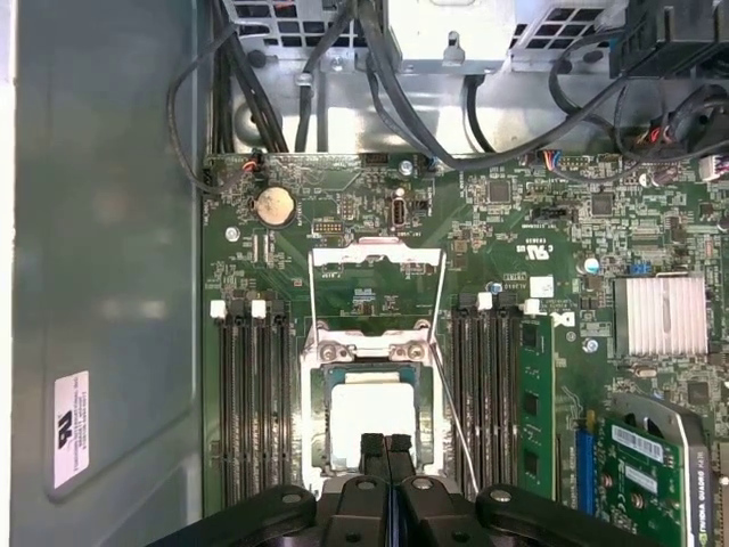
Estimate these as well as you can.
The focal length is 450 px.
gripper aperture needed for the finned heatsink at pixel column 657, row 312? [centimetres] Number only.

4.6

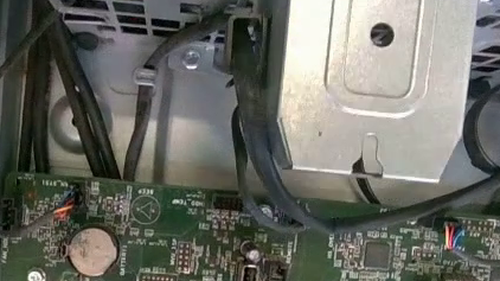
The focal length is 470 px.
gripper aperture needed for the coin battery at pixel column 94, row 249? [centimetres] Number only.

2.2

